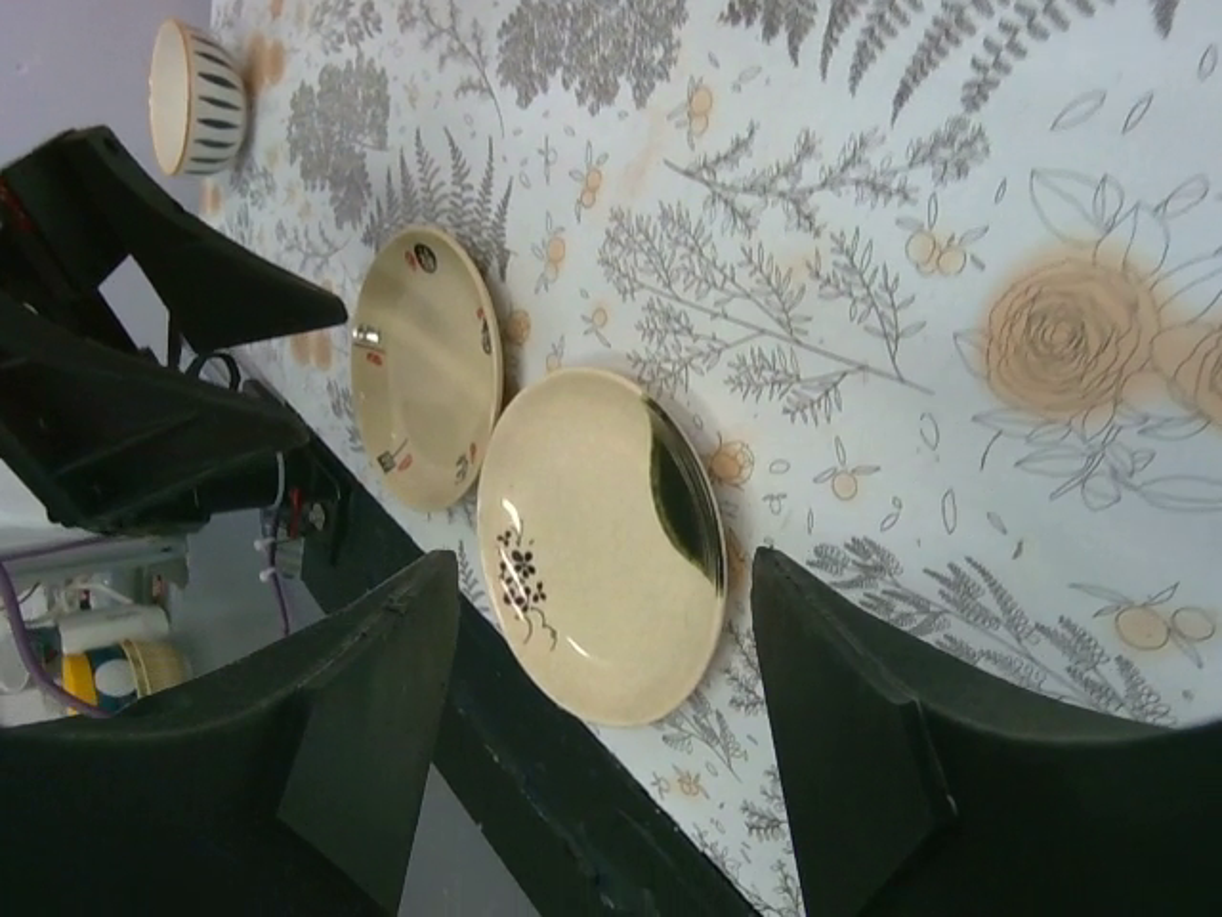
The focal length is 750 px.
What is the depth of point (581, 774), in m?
0.362
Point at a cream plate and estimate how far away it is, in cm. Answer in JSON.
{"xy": [426, 342], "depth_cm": 42.2}
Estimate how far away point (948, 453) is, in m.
0.222
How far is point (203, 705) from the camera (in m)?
0.072
